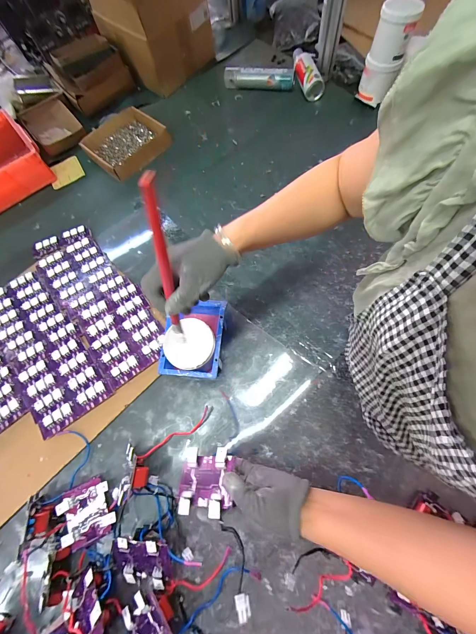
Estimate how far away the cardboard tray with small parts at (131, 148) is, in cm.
83.0
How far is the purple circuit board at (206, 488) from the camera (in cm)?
39.7
